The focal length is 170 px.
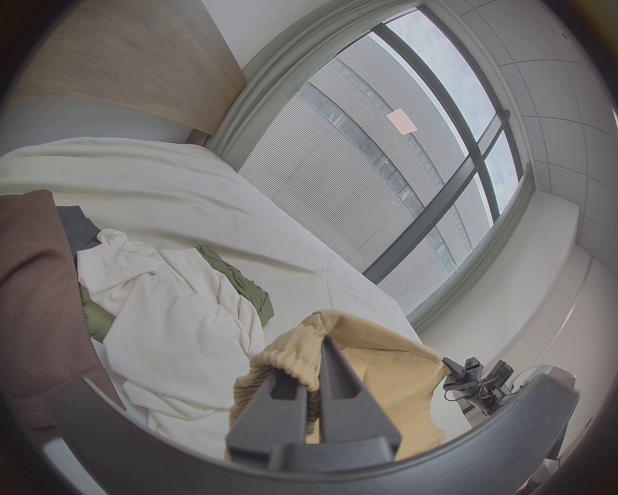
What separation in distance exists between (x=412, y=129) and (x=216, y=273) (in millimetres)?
1559

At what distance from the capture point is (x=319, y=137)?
0.996 meters

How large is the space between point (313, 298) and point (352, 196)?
3.126ft

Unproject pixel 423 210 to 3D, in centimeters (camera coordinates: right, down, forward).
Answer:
(102.7, -33.0, 128.7)

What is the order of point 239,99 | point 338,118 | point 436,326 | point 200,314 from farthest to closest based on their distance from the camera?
1. point 436,326
2. point 338,118
3. point 239,99
4. point 200,314

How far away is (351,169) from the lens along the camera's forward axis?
3.618ft

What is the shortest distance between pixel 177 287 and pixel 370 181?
50.49 inches

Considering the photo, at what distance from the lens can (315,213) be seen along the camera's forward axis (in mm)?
1199

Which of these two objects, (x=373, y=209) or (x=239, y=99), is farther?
(x=373, y=209)

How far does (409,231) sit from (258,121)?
140.8cm

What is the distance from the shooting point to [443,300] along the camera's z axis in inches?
55.70

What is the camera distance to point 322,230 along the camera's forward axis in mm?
1256

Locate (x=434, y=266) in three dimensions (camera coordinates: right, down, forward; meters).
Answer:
(1.253, 0.189, 1.413)

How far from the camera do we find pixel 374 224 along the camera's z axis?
129.5cm

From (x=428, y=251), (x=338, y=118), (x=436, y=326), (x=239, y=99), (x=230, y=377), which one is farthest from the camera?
(x=436, y=326)

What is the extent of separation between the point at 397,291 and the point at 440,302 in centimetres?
56.1

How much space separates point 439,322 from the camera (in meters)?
1.516

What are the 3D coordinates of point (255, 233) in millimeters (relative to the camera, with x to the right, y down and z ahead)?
(-157, -42, 484)

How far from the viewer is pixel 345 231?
1.286m

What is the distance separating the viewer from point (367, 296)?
0.866 meters

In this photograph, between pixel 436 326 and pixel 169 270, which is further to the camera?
pixel 436 326

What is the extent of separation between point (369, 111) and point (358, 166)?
0.424m

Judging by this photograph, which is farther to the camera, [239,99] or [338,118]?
[338,118]
